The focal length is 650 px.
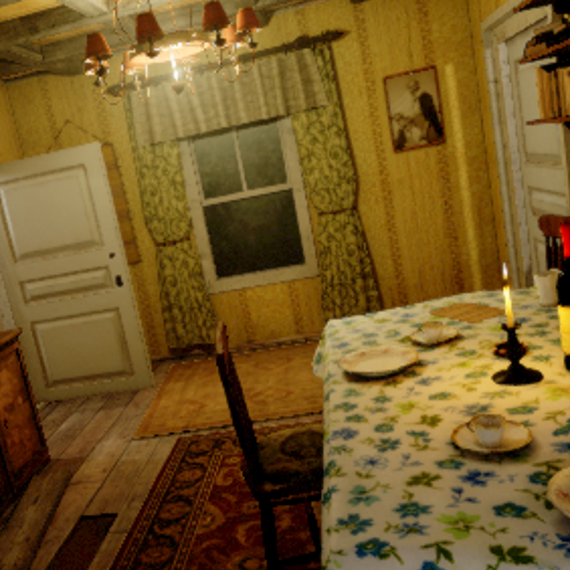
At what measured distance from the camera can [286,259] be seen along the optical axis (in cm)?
610

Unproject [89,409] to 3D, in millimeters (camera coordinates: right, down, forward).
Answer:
(-1649, 1044, 5238)

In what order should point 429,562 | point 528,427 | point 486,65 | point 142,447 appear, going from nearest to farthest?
1. point 429,562
2. point 528,427
3. point 142,447
4. point 486,65

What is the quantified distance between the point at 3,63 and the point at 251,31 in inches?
94.5

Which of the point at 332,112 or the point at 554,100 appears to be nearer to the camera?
the point at 554,100

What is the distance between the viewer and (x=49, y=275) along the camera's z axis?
5.27 m

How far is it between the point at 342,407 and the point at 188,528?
1462mm

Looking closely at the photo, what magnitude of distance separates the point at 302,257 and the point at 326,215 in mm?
502

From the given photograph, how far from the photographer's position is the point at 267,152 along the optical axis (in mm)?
5907

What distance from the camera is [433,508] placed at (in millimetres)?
1534

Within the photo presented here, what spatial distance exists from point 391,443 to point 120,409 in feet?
12.0

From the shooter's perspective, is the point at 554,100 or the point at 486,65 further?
the point at 486,65

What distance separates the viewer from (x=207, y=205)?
236 inches

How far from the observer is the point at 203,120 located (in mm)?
5631

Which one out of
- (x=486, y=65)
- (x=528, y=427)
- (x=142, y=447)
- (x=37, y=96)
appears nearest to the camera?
(x=528, y=427)

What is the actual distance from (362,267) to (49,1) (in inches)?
131

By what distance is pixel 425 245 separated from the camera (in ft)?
19.4

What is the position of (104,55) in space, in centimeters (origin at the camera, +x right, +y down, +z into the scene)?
(-100, -125, 345)

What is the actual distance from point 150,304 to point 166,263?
18.9 inches

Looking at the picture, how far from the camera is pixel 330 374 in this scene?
99.4 inches

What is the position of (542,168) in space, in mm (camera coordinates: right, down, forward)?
(1637, -751, 4471)

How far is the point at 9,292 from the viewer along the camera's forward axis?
532 cm

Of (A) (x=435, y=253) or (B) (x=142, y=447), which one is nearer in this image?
(B) (x=142, y=447)
